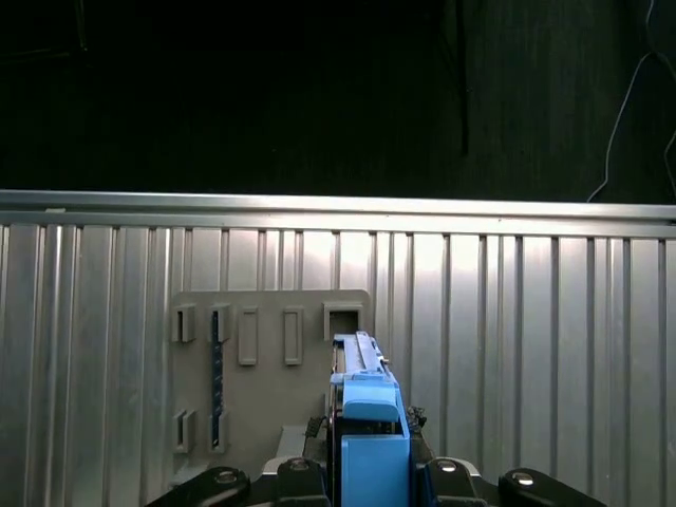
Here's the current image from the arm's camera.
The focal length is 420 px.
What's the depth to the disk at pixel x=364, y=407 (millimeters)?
Roughly 130 millimeters.

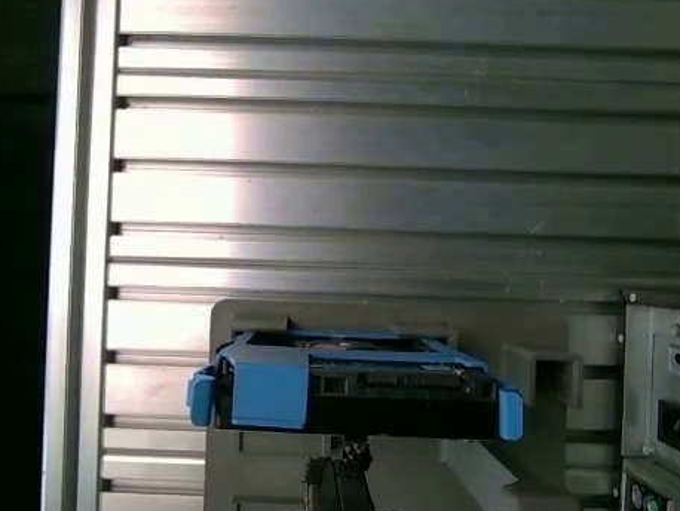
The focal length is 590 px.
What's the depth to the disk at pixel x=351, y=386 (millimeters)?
Roughly 209 millimeters.

